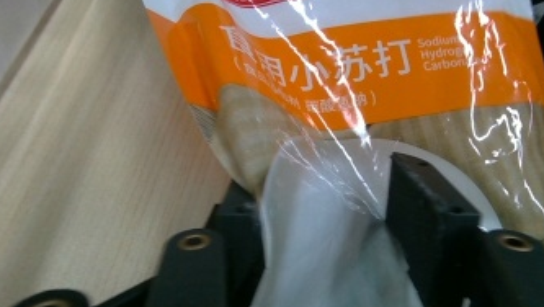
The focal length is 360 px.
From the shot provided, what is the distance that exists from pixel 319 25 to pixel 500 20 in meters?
0.07

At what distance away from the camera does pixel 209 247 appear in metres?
0.07

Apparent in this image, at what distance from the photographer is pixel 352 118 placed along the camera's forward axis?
0.10 metres

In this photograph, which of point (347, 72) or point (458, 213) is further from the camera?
point (347, 72)

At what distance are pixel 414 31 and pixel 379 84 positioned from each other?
0.02 meters

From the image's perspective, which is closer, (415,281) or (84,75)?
(415,281)

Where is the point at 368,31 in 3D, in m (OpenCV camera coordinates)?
(0.029, -0.036, 0.104)

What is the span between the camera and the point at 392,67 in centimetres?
11.7

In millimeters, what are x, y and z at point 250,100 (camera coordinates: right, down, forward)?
(-5, -14, 92)

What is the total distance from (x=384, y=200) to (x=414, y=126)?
0.02 meters

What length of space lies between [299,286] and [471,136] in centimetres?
7.2

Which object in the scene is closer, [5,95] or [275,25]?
[275,25]

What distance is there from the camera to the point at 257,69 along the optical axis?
9.5cm

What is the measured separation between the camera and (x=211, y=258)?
0.207 feet

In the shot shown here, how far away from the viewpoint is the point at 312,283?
0.09 metres

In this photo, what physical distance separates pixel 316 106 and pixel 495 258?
56 millimetres

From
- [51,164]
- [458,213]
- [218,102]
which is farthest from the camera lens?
[51,164]

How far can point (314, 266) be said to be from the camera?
87 millimetres

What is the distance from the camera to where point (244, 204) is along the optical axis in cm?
8.2

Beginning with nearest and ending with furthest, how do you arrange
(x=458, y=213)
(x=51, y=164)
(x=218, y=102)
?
1. (x=458, y=213)
2. (x=218, y=102)
3. (x=51, y=164)

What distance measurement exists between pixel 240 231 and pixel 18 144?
83 millimetres

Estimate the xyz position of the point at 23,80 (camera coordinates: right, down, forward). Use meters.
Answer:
(-0.083, -0.024, 0.126)

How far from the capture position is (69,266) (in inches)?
3.98
